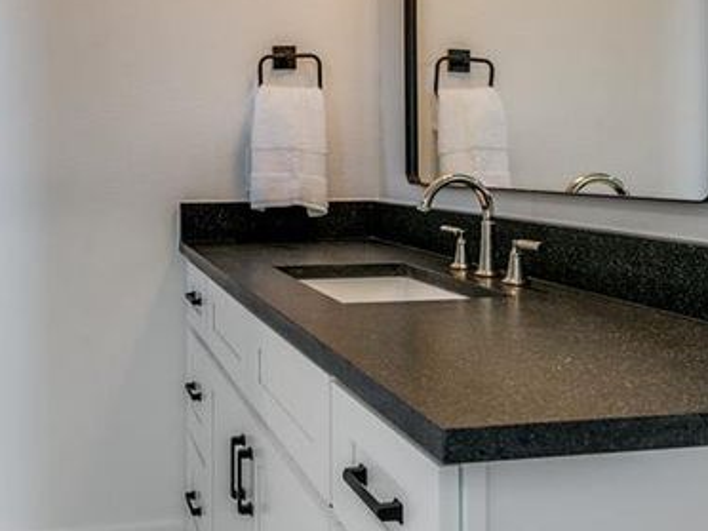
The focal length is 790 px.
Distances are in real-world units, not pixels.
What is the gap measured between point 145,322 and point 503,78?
3.35ft

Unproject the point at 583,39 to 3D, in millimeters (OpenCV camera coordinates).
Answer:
(379, -389, 1380)

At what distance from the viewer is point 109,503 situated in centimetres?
197

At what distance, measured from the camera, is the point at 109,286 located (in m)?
1.89

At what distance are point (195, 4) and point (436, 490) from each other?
4.87 ft

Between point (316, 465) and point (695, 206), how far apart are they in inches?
25.1

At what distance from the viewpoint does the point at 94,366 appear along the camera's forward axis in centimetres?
191

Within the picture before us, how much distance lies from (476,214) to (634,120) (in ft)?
1.53

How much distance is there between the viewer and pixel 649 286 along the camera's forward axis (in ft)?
4.08

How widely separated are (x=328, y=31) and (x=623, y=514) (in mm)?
1510

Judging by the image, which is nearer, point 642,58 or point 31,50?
point 642,58

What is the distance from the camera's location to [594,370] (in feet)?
2.95

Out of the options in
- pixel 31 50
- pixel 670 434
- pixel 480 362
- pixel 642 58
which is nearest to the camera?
pixel 670 434

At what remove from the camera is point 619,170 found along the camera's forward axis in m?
1.32

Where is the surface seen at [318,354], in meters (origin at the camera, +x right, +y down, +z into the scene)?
(-0.05, 0.10, 0.95)

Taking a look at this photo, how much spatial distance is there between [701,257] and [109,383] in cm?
135

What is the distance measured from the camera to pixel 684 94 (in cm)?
118

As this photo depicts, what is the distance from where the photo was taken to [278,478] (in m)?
1.21

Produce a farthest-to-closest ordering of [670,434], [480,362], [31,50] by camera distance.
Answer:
[31,50] → [480,362] → [670,434]

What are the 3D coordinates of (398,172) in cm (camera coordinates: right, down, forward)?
(10, -24, 204)

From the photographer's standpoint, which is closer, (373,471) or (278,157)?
(373,471)

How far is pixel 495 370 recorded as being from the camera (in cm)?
87

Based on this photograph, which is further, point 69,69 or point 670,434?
point 69,69
